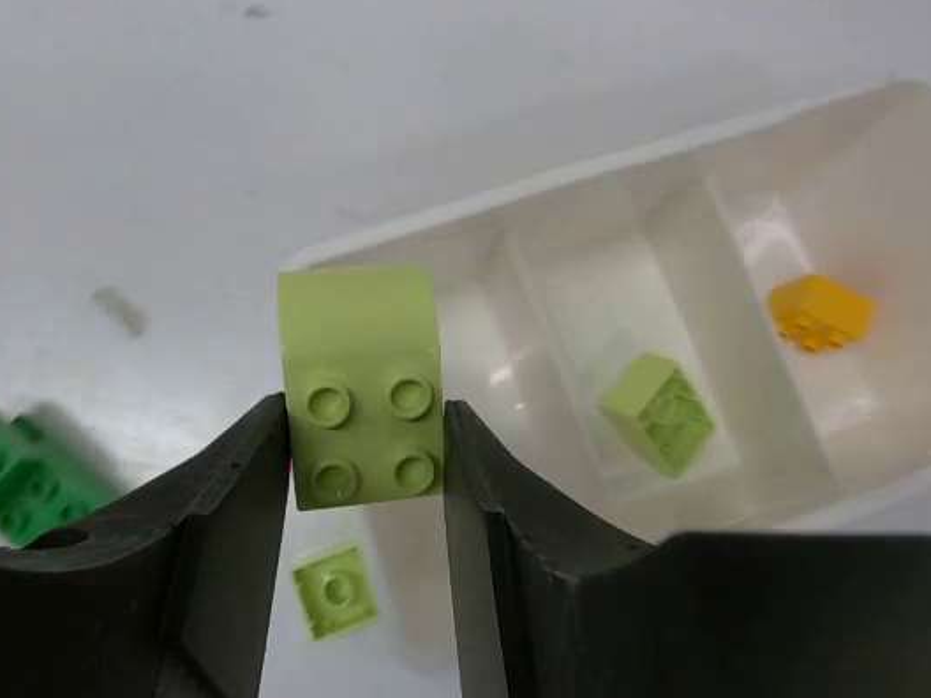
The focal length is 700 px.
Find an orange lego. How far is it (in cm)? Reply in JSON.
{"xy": [822, 311], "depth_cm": 30.4}
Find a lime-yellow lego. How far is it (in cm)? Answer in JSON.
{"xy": [360, 385], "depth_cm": 14.2}
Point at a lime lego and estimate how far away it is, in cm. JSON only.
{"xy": [656, 413], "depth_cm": 29.5}
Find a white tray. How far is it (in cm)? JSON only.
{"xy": [517, 226], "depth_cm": 28.2}
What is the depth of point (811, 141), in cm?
29.1
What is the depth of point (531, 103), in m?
0.352
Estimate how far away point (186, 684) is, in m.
0.074
